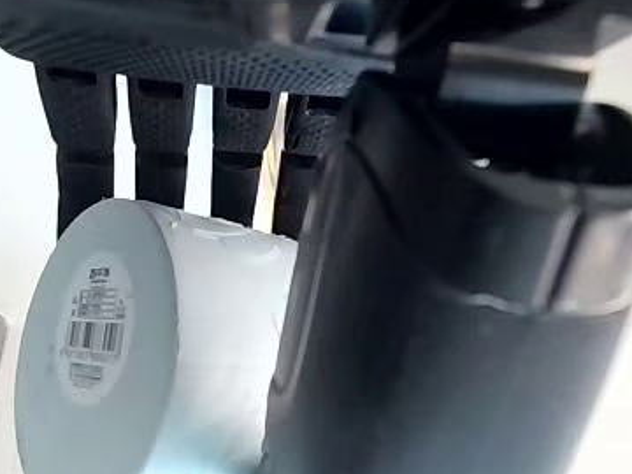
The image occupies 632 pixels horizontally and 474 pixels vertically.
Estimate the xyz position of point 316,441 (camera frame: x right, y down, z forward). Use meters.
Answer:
(0.000, 0.024, 0.064)

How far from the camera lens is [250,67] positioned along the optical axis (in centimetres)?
8.6

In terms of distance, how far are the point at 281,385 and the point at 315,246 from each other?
0.020 m

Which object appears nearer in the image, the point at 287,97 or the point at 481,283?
the point at 481,283

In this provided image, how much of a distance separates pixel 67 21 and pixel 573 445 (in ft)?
0.245

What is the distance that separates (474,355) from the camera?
0.177ft

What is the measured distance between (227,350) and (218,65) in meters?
0.049

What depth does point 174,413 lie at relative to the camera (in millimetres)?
86

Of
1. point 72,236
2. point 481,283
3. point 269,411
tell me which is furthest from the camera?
point 72,236

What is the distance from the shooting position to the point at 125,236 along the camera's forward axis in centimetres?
10.4

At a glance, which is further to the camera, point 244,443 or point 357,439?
point 244,443

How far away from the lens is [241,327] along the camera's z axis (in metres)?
0.095

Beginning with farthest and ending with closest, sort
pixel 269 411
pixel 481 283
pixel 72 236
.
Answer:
pixel 72 236
pixel 269 411
pixel 481 283

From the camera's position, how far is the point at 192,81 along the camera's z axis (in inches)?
3.95

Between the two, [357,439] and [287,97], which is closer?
[357,439]

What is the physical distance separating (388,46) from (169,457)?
0.234 feet

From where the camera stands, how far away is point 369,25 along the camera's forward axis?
0.061 meters

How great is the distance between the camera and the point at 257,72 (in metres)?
0.088

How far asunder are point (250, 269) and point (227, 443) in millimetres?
31

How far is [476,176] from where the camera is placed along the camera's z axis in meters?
0.049

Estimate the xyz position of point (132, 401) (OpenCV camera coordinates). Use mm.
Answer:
(-32, 29, 92)

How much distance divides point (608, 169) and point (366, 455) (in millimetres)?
39

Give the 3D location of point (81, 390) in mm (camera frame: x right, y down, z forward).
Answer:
(-46, 30, 101)
